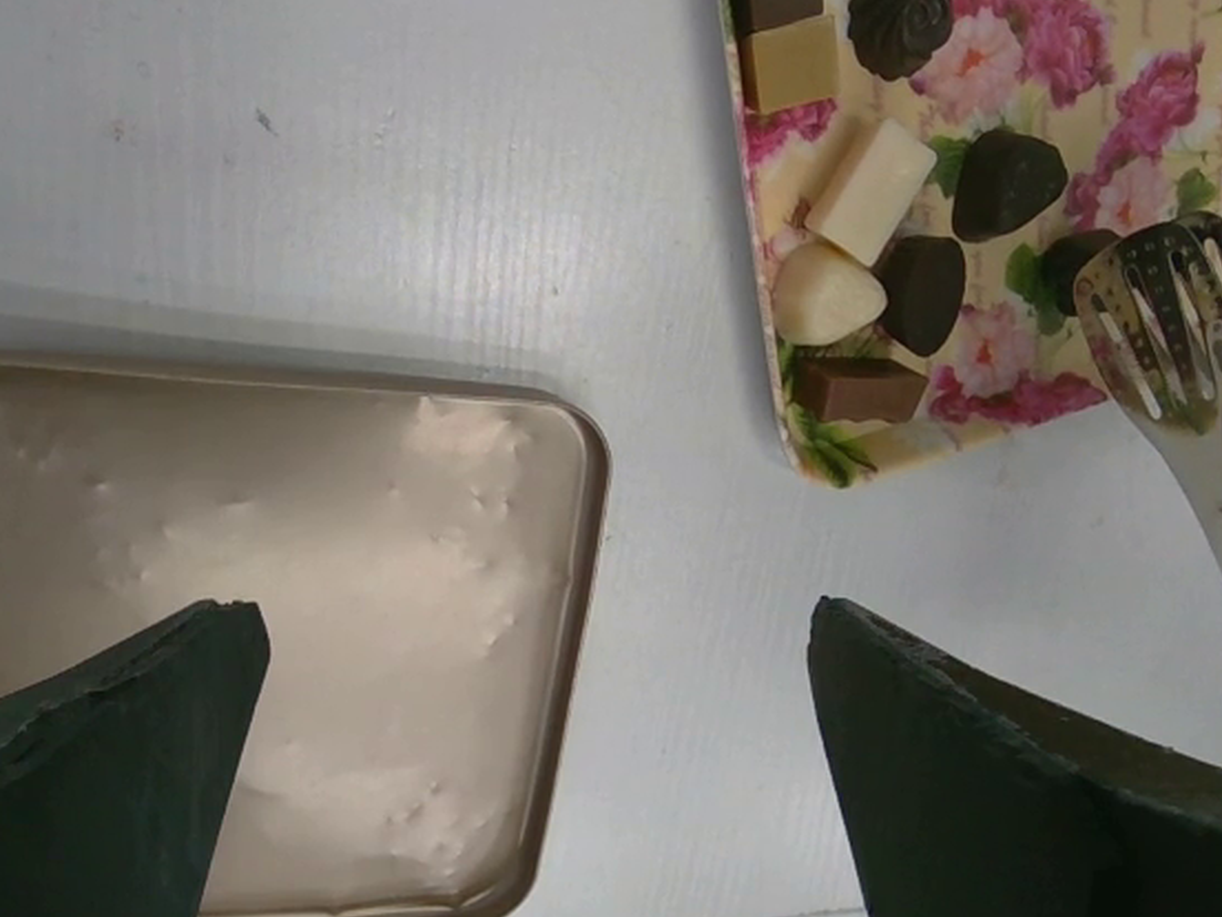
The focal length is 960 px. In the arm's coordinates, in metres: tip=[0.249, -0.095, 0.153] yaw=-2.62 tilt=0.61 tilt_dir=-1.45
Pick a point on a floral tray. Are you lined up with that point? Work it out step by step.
Floral tray: pixel (1141, 56)
Where the gripper would land if lowered straight down: (409, 416)
Gap right in the picture ≈ 0.235 m
Gap up in the picture ≈ 0.102 m
Picture right, in the arm's axes = (cos(yaw), sin(yaw)) = (cos(-2.62), sin(-2.62)) = (-0.867, -0.498)
Picture up, in the arm's axes = (-sin(yaw), cos(yaw)) = (0.498, -0.867)
Move = gap right × picture right + gap up × picture up = 0.235 × (-0.867, -0.498) + 0.102 × (0.498, -0.867) = (-0.153, -0.205) m
Target = tip + move = (0.249, -0.095) + (-0.153, -0.205) = (0.096, -0.300) m
Length of the move = √((-0.153)² + (-0.205)²) = 0.256 m
Lined up (within 0.02 m)? 0.256 ≥ 0.02, so no
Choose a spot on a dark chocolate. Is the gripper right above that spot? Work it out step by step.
Dark chocolate: pixel (926, 264)
Where the gripper would land if lowered straight down: (409, 416)
Gap right in the picture ≈ 0.152 m
Gap up in the picture ≈ 0.040 m
Picture right, in the arm's axes = (cos(yaw), sin(yaw)) = (cos(-2.62), sin(-2.62)) = (-0.867, -0.498)
Picture up, in the arm's axes = (-sin(yaw), cos(yaw)) = (0.498, -0.867)
Move = gap right × picture right + gap up × picture up = 0.152 × (-0.867, -0.498) + 0.040 × (0.498, -0.867) = (-0.112, -0.110) m
Target = tip + move = (0.249, -0.095) + (-0.112, -0.110) = (0.137, -0.205) m
Length of the move = √((-0.112)² + (-0.110)²) = 0.157 m
Lined up (within 0.02 m)? 0.157 ≥ 0.02, so no
